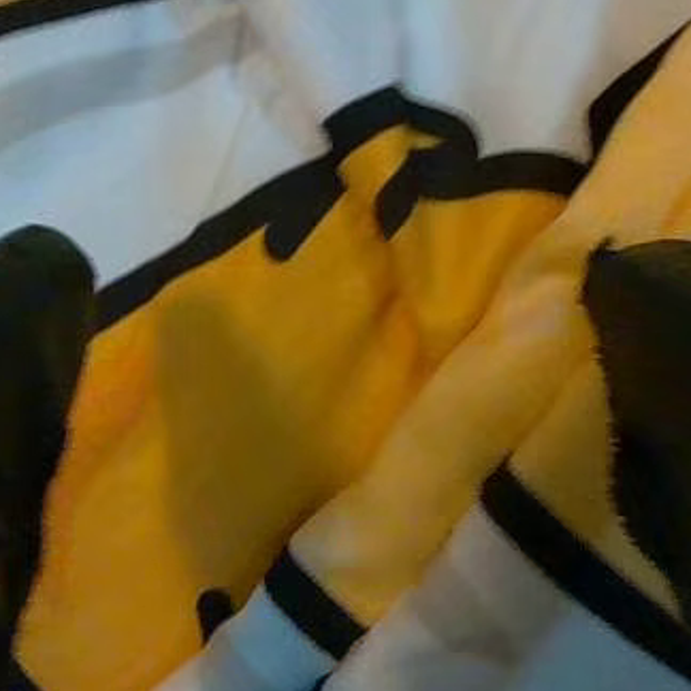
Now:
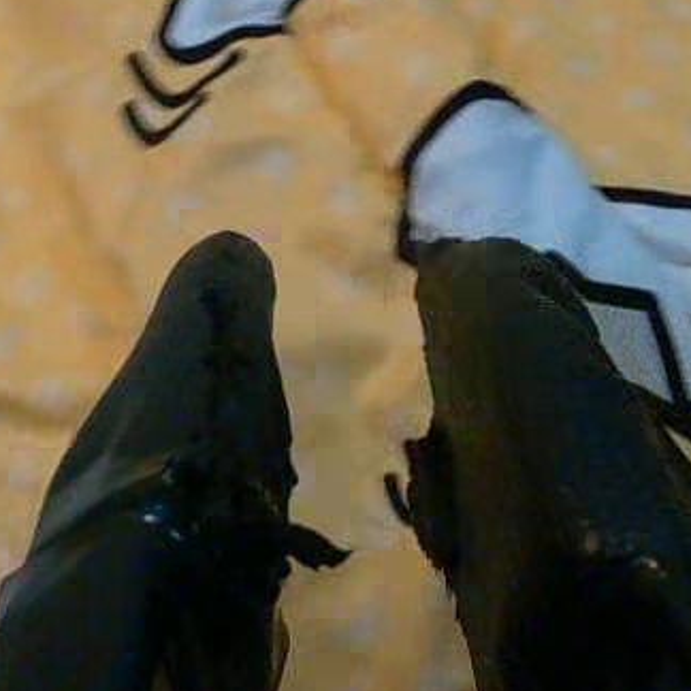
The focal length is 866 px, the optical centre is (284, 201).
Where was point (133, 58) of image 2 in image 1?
out of view
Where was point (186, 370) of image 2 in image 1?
on the gripper
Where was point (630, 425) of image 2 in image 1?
on the gripper
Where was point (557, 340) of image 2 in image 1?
on the gripper
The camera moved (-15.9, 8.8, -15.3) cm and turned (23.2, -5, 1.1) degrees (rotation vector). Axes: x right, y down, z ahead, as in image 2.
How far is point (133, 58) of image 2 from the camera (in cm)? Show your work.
Match in image 1: out of view, so can't triangulate
Depth ≈ 29.3 cm
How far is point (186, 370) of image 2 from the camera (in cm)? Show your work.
Match in image 1: it moves with the camera, so can't triangulate
Depth ≈ 7.3 cm
